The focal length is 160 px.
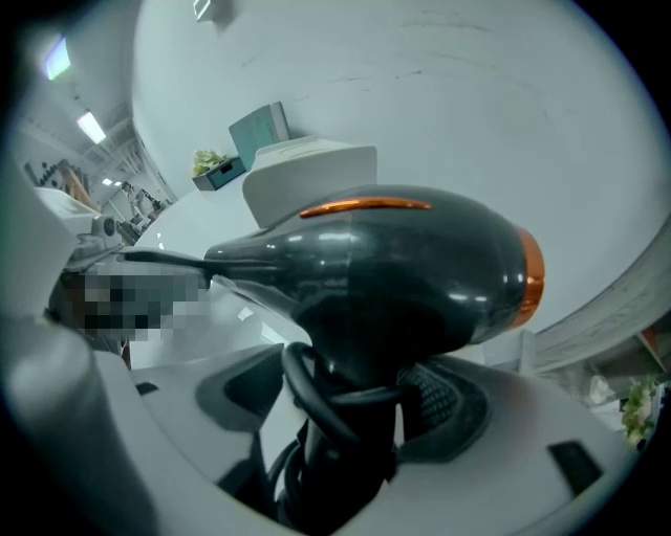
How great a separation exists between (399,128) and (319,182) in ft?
0.673

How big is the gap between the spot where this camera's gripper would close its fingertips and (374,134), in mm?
336

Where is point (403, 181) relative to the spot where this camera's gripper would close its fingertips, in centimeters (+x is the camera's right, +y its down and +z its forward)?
(13.8, -22.3, 16.8)

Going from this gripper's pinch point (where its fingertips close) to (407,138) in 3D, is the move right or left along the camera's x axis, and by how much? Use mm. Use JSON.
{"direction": "right", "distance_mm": 128}

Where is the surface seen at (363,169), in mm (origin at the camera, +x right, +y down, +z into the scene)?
(29, -105, 150)

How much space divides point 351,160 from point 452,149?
19.2 centimetres

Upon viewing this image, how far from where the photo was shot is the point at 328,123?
0.858 feet

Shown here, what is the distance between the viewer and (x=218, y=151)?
52.0cm

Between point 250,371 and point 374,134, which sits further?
point 374,134

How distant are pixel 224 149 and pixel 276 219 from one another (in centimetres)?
69.4

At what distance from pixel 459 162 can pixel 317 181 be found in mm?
240

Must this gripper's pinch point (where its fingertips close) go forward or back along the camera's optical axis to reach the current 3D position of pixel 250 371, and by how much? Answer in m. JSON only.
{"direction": "back", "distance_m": 0.050}

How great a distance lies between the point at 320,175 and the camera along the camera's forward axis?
0.143 metres

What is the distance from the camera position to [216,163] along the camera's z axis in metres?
0.453

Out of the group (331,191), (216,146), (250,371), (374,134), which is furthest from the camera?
(216,146)

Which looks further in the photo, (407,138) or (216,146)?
(216,146)

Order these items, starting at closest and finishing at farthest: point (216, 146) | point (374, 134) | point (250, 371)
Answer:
point (250, 371) → point (374, 134) → point (216, 146)

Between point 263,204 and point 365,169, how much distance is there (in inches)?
4.36

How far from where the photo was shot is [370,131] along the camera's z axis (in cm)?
23.6

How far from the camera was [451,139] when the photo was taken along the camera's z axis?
0.173m

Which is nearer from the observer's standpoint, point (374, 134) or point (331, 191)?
point (331, 191)

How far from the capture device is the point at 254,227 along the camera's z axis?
26.4 centimetres

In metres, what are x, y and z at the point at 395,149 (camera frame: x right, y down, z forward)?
(0.108, -0.216, 0.237)

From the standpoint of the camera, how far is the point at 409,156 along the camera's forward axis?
0.233 metres

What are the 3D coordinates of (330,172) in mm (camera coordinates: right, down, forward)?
(-5, -96, 144)

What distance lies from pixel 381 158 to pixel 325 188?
19.8 cm

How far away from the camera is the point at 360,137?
0.255 metres
